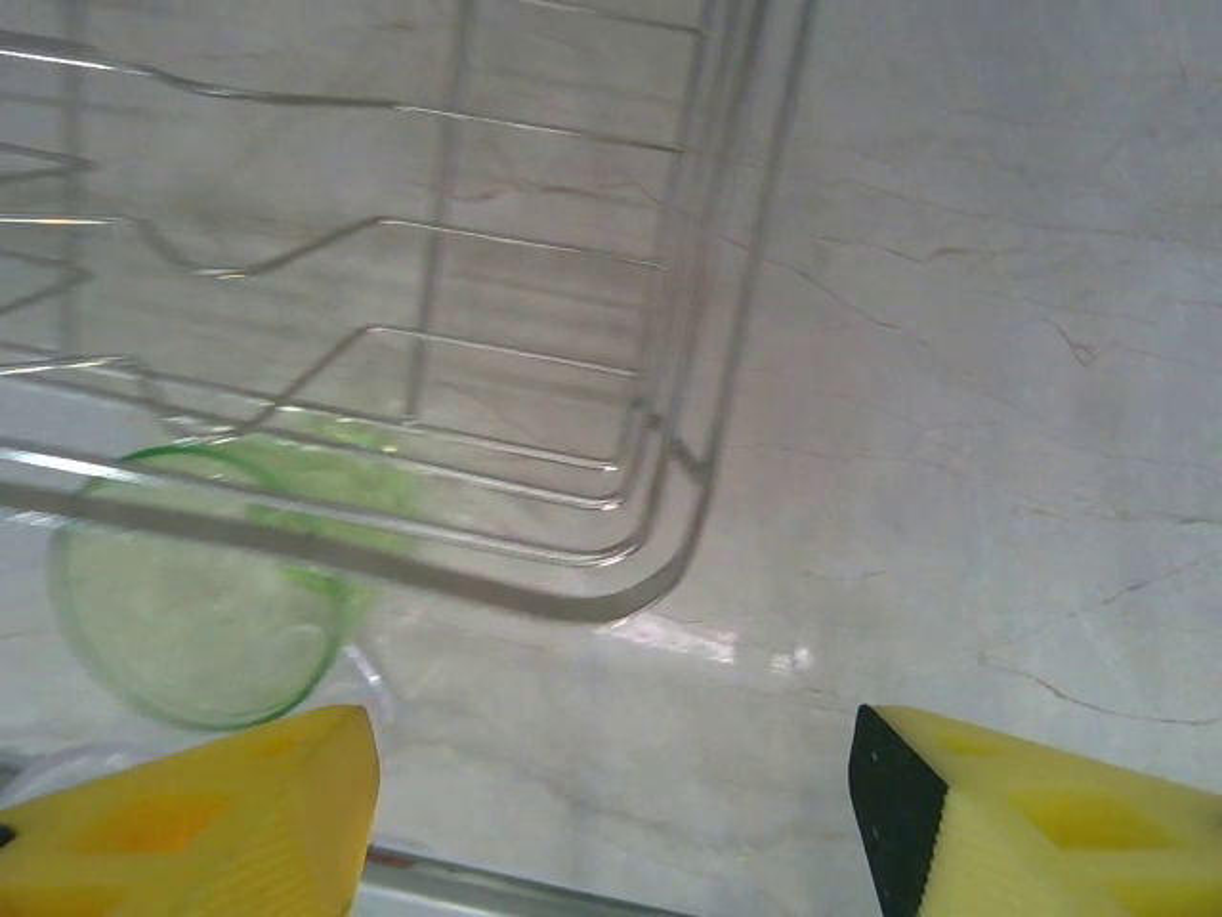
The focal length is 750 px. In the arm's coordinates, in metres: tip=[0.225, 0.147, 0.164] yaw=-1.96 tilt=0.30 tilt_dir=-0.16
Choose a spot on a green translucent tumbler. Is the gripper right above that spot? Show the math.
Green translucent tumbler: pixel (191, 612)
Going straight down, the gripper lands at: (644, 489)
Gap right in the picture: about -0.164 m
Gap up in the picture: about -0.047 m
Picture right, in the arm's axes = (cos(yaw), sin(yaw)) = (cos(-1.96), sin(-1.96)) = (-0.379, -0.925)
Picture up, in the arm's axes = (-sin(yaw), cos(yaw)) = (0.925, -0.379)
Move = gap right * picture right + gap up * picture up = -0.164 * (-0.379, -0.925) + (-0.047) * (0.925, -0.379) = (0.019, 0.170) m
New position = tip + move = (0.225, 0.147) + (0.019, 0.170) = (0.244, 0.317) m
Length of the move = sqrt(0.019^2 + 0.170^2) = 0.171 m
Lined up (within 0.02 m)? 0.171 >= 0.02, so no
